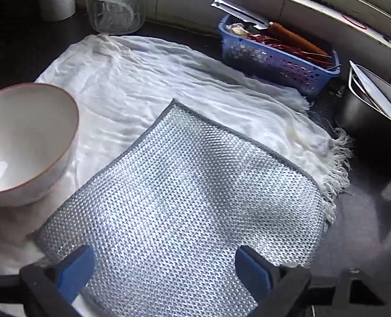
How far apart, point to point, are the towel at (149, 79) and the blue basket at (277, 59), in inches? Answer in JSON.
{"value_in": 6.3}

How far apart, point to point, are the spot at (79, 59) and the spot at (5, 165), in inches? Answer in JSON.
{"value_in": 7.7}

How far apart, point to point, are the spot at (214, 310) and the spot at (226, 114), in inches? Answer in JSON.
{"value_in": 8.0}

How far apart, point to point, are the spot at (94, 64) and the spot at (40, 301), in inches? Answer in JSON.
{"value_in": 13.4}

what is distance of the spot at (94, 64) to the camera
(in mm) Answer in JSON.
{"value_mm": 345}

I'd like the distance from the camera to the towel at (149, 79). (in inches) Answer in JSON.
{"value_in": 13.3}

